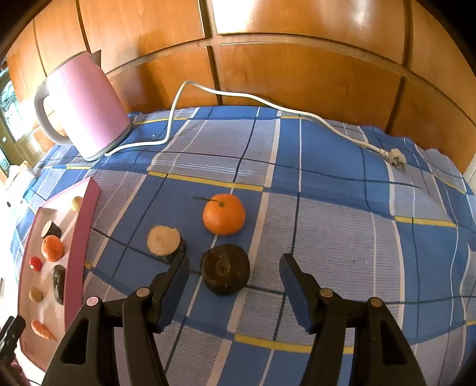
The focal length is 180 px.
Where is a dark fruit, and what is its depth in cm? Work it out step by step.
Pixel: (223, 264)
Opposite edges: (202, 275), (249, 264)
Apparent size = √((249 - 202)² + (275 - 264)²) = 48 px
Real size ≈ 3.8 cm
Distance = focal length · real size / apparent size = 180 · 3.8 / 48 = 14.2 cm
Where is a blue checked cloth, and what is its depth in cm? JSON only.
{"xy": [372, 228], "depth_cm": 15.9}
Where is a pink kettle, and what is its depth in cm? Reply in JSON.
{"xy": [95, 121], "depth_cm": 24.7}
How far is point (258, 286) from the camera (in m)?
0.146
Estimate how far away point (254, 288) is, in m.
0.145
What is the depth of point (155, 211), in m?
0.200
